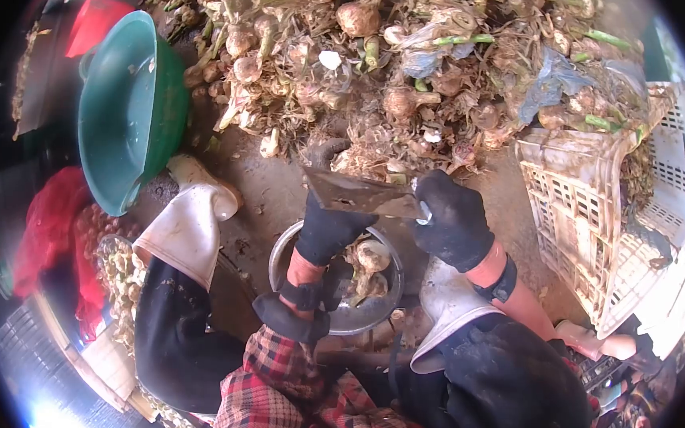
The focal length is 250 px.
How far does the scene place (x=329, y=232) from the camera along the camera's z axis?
0.834ft

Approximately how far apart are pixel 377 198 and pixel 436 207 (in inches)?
2.35

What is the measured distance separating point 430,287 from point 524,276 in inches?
12.85

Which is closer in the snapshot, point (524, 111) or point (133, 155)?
point (524, 111)

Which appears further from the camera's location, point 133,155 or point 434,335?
point 133,155

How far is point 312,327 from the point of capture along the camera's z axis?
27.1 cm

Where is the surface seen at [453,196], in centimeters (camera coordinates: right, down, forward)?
(10.5, -1.7, 21.5)

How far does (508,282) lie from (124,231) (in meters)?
1.03

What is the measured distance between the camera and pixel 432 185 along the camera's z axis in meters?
0.23

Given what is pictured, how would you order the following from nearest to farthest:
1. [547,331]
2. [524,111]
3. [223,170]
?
[547,331] < [524,111] < [223,170]

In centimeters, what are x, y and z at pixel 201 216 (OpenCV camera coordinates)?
(-27.4, 0.4, 42.3)

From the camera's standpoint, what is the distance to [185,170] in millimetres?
487

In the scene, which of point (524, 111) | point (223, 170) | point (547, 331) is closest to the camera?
point (547, 331)

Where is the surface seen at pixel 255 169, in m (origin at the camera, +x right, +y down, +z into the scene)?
(-0.197, -0.101, 0.525)

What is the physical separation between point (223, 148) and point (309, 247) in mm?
399

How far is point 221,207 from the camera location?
483mm

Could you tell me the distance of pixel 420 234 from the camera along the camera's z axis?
252 mm

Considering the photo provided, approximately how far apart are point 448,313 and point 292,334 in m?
0.20

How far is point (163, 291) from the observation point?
29.3 centimetres

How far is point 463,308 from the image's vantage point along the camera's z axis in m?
0.27

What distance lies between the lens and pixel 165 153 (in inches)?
18.46

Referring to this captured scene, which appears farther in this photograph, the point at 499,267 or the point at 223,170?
the point at 223,170

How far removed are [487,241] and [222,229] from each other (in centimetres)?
59.1
